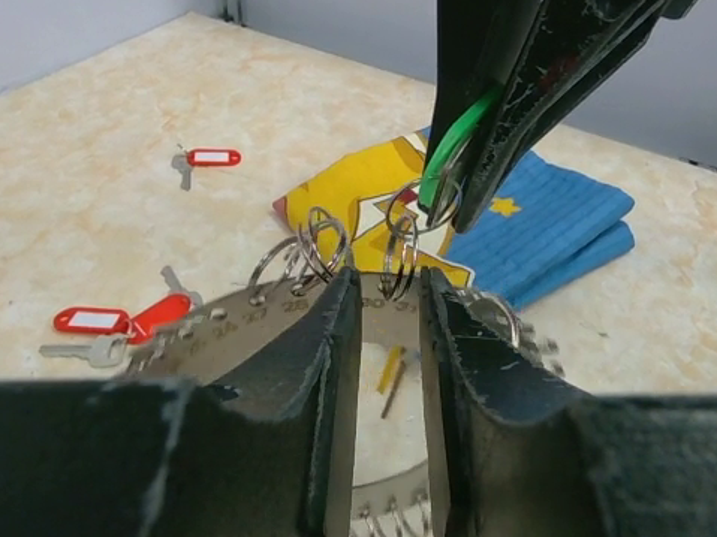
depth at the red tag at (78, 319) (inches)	15.2
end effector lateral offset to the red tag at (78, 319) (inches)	left: 8.2
